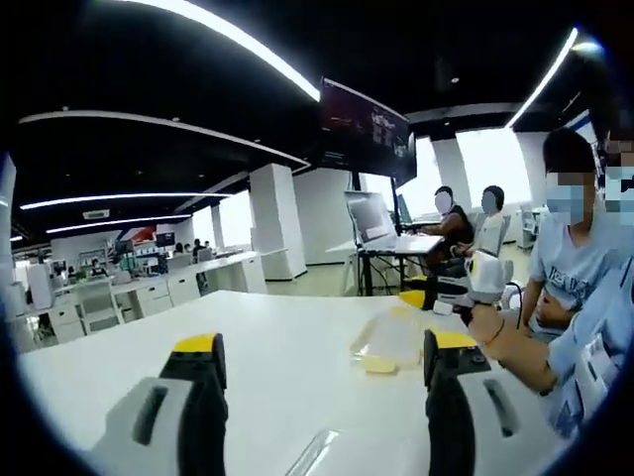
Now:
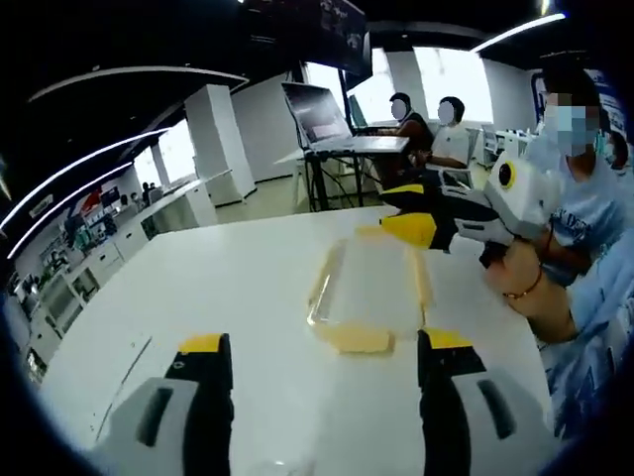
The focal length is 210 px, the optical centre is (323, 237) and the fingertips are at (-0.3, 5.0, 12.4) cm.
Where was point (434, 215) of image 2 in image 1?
[426, 291]
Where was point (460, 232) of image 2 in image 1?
[438, 299]
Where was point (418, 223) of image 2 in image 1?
[417, 295]
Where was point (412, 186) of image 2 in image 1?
[421, 277]
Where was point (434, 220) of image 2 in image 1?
[425, 293]
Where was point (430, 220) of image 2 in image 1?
[423, 294]
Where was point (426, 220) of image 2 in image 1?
[421, 294]
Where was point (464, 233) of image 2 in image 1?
[440, 300]
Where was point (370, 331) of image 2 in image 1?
[384, 360]
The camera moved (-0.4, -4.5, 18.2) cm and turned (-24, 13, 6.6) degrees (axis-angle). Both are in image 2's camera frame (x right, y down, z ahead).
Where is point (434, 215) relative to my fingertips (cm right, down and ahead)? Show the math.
Match in image 1: (426, 291)
Lens distortion: too large to triangulate
Estimated depth ≈ 16.7 cm
Right of the camera ≈ 9.9 cm
Down from the camera ≈ -1.9 cm
From the fingertips = (right, down, depth) - fingertips = (9.9, -1.9, 16.7) - (-0.3, 5.0, 12.4) = (10.2, -6.9, 4.3) cm
Is that point where the fingertips would close? no
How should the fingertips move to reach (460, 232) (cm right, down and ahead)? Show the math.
Match in image 1: (438, 299)
Lens distortion: large, but it has little effect on this depth
Corrected for the turn = (438, 299) rotated by (24, -13, -6.6) degrees = (381, 198)
Parallax in x = 381 - 460 = -79 px
Pixels from centre = 381 - 323 = 58 px
Depth = (focal length · move right - pixels from centre · move ahead) / parallax = (210 · (-0.4) - 58 · 18.2) / (-79) = (-84 - 1055.6) / (-79) = -1139.6 / (-79) = 14.4 cm
Right of the camera ≈ 11.2 cm
Down from the camera ≈ -0.4 cm
From the fingertips = (right, down, depth) - fingertips = (11.2, -0.4, 14.4) - (-0.3, 5.0, 12.4) = (11.5, -5.4, 2.0) cm
Is that point where the fingertips would close? no
